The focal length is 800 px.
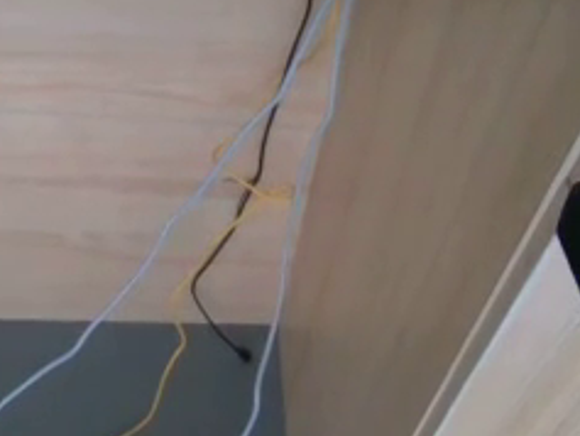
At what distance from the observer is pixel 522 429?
605mm

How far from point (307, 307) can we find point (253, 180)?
18.2 cm

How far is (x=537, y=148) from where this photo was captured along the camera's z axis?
470mm

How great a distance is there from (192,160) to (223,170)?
0.044 meters

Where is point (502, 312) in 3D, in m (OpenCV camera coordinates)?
(0.126, 0.057, 0.505)

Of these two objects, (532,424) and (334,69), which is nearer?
(532,424)

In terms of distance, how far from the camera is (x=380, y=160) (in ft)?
2.541

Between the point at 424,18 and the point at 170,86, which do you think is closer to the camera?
the point at 424,18

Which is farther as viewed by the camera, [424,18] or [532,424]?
[424,18]

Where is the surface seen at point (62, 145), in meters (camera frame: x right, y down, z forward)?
(-0.289, -0.091, 1.019)

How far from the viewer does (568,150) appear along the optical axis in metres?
0.433

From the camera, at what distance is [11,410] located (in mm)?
1167

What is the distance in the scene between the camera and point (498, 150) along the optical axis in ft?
1.721

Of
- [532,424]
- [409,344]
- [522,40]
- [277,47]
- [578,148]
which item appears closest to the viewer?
[578,148]

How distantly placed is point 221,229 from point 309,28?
0.350 meters

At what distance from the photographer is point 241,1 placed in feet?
2.932

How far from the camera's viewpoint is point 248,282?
1234 millimetres

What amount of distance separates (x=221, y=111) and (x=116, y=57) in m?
0.145

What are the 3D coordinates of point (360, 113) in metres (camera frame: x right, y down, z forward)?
(0.070, -0.105, 0.850)

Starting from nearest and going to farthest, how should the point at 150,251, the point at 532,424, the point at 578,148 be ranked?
the point at 578,148 → the point at 532,424 → the point at 150,251

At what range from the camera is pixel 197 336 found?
1284mm

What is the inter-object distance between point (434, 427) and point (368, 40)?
0.391 meters

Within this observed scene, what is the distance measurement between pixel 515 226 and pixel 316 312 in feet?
1.782
